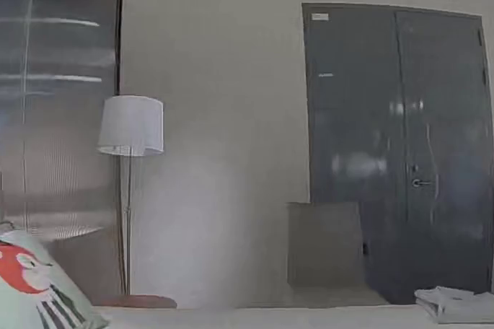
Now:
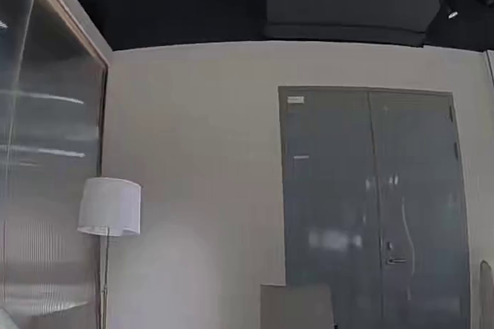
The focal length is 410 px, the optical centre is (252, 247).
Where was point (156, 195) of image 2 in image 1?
[179, 113]
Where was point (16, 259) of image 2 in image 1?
[37, 183]
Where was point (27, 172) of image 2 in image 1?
[45, 94]
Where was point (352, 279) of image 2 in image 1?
[377, 200]
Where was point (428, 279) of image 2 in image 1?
[453, 204]
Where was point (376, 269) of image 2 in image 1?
[402, 191]
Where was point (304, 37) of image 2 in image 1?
out of view
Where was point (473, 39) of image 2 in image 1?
out of view
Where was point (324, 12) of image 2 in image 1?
out of view
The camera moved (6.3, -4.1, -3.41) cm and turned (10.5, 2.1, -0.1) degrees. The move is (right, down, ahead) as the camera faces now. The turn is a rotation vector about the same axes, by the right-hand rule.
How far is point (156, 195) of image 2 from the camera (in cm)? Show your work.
Same point in image 1: (179, 113)
Lens distortion: too large to triangulate
Depth: about 296.7 cm
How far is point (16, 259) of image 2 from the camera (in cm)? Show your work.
Same point in image 1: (37, 183)
Lens distortion: too large to triangulate
Depth: about 185.1 cm
